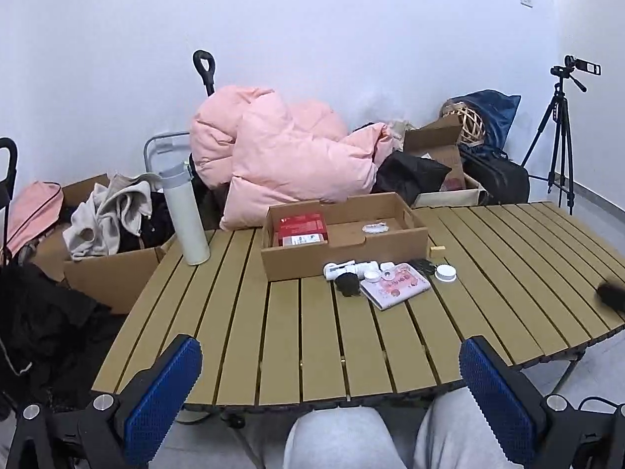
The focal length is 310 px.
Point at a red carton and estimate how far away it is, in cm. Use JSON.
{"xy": [302, 230], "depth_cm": 64.0}
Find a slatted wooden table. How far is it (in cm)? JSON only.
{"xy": [242, 330], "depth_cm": 45.2}
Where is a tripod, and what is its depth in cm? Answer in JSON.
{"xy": [560, 131], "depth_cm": 101.0}
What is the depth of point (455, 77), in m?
1.07
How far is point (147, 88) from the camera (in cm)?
95.7
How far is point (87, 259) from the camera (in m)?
0.67
